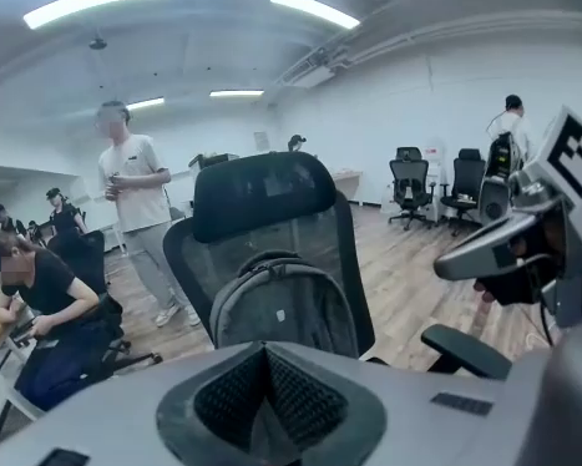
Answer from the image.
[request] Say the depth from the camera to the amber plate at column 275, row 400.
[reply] I can't see the amber plate here.
